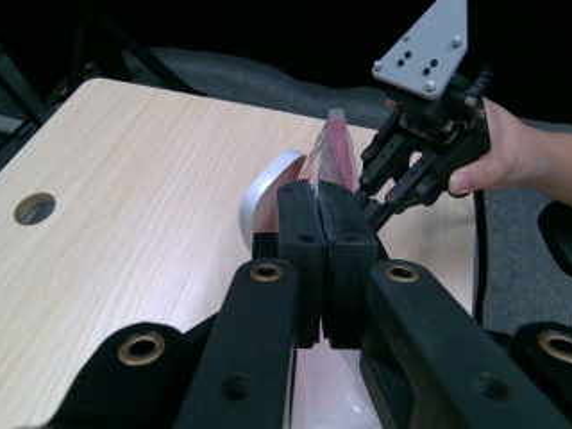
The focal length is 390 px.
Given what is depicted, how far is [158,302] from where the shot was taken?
403mm

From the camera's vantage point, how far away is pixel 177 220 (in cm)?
46.1

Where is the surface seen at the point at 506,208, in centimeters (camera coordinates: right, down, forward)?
(67.9, -1.9, 118.9)

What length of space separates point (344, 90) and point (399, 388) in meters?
1.411

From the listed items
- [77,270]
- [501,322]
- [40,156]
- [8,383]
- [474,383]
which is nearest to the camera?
[474,383]

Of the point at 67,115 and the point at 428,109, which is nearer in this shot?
the point at 428,109

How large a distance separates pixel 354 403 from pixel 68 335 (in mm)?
285

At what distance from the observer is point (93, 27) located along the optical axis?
4.573 feet

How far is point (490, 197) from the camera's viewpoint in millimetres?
1209

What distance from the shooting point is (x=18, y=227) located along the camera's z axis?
461mm

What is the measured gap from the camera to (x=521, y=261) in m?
1.087

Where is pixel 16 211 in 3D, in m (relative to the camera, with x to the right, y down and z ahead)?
(-0.332, -0.003, 0.476)

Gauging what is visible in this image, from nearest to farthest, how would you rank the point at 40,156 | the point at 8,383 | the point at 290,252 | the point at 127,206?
the point at 290,252, the point at 8,383, the point at 127,206, the point at 40,156

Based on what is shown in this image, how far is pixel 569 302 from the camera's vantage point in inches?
40.07

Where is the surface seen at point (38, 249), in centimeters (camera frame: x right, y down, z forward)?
(-28.4, 4.0, 44.3)

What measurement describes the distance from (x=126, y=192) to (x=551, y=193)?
0.456m

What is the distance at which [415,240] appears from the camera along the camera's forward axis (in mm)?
440

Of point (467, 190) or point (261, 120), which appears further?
point (261, 120)

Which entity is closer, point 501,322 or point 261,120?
point 261,120

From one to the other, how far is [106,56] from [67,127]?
1.097 metres

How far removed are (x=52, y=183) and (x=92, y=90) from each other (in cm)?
18.5

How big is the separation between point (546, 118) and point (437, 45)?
4.423ft

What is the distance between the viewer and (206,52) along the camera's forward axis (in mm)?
1524
